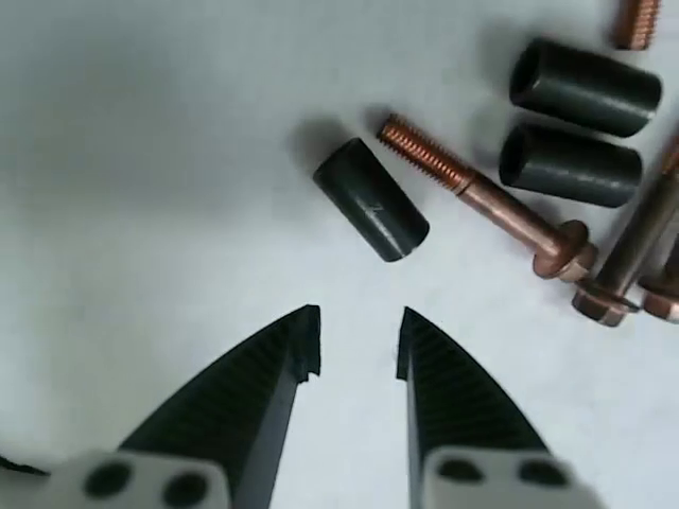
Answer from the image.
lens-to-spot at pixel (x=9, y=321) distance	16.0 centimeters.
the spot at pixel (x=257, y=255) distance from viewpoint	15.4 centimeters.
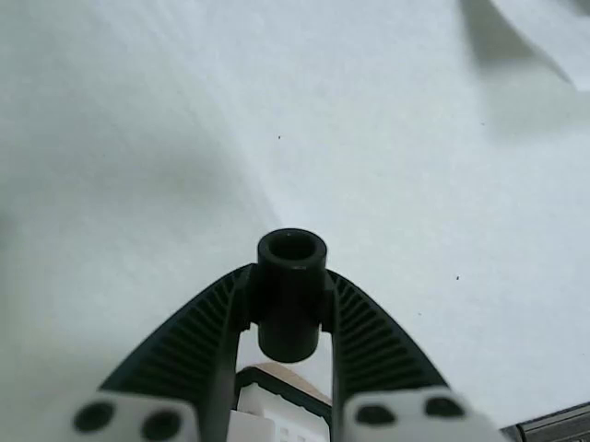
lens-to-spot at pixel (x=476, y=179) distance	18.7 centimeters.
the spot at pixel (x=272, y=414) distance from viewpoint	23.6 centimeters.
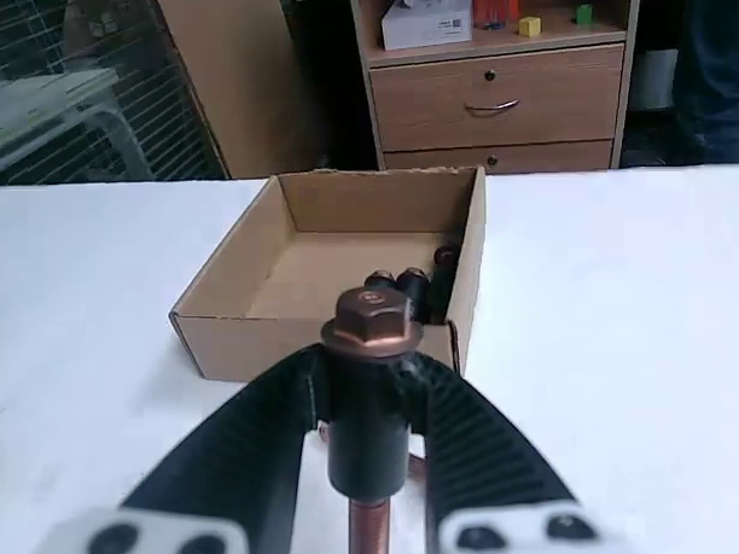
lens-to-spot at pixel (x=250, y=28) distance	126.2 centimeters.
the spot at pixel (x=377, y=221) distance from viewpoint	40.2 centimeters.
